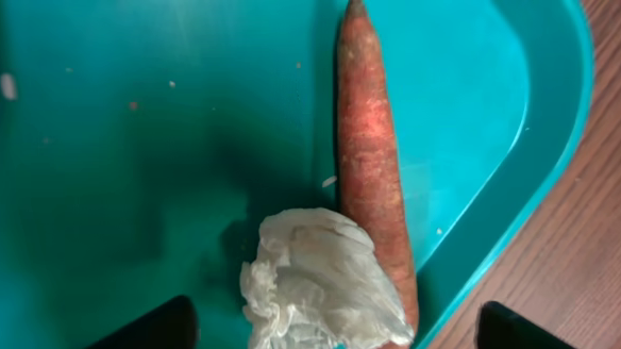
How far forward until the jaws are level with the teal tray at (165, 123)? 0.031 metres.
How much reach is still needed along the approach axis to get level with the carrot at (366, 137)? 0.032 metres.
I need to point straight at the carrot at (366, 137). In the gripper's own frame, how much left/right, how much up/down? 0.010 metres right, 0.040 metres up.
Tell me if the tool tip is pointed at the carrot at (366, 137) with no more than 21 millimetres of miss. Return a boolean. False
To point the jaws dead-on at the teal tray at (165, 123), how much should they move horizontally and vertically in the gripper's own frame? 0.051 metres left, 0.045 metres up.
